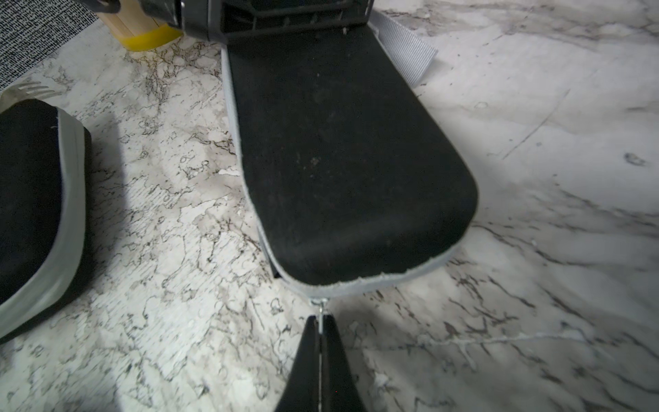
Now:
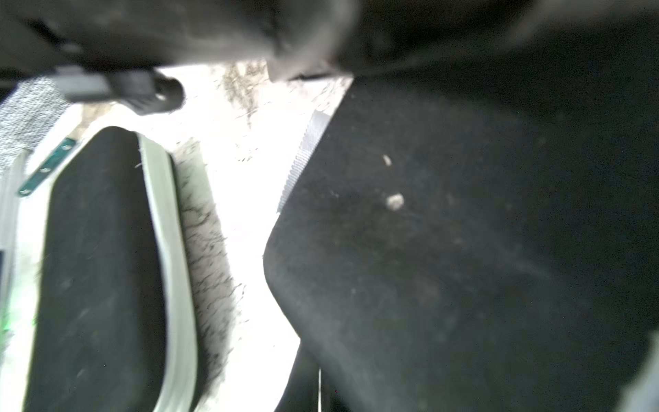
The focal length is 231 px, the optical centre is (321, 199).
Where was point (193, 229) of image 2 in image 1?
[99, 183]
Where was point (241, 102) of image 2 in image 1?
[156, 95]
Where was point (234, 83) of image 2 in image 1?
[153, 82]
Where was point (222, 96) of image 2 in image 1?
[142, 91]
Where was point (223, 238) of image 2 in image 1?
[125, 185]
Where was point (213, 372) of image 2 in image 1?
[98, 272]
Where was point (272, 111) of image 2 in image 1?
[177, 99]
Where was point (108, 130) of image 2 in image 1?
[29, 101]
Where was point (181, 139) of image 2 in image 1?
[100, 123]
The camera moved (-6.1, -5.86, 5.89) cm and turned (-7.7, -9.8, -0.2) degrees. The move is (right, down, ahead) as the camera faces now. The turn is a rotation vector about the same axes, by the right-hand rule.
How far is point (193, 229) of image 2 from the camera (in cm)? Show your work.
Same point in image 1: (99, 183)
Lens distortion: small
Without the rotation = (99, 183) rotated by (7.7, 9.8, 0.2) degrees = (162, 155)
Disparity in y = 155 - 229 = -74 px
Pixels from centre = 155 - 199 = -44 px
Depth = (focal length · move down - pixels from centre · move ahead) / disparity = (231 · (-5.86) - (-44) · 5.89) / (-74) = (-1353.66 - (-259.16)) / (-74) = -1094.5 / (-74) = 14.8 cm
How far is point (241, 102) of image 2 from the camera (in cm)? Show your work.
Same point in image 1: (156, 95)
Lens distortion: small, but non-square pixels can throw off triangulation
Depth by eye ≈ 18.1 cm
